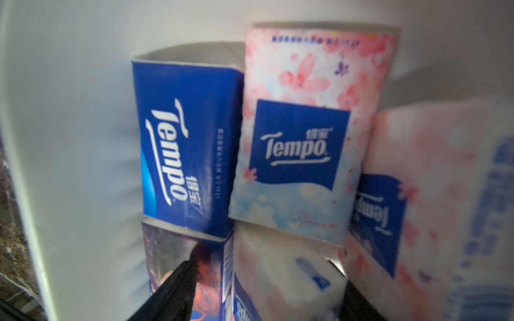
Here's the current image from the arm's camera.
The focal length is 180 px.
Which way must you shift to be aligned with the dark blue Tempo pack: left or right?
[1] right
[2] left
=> [2]
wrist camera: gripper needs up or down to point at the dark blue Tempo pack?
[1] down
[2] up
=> [2]
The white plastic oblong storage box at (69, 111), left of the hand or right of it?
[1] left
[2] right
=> [1]
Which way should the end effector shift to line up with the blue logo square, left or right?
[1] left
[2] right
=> [2]
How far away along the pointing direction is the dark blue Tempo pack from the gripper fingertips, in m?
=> 0.005 metres.
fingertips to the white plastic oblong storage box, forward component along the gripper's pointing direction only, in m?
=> 0.005 metres.
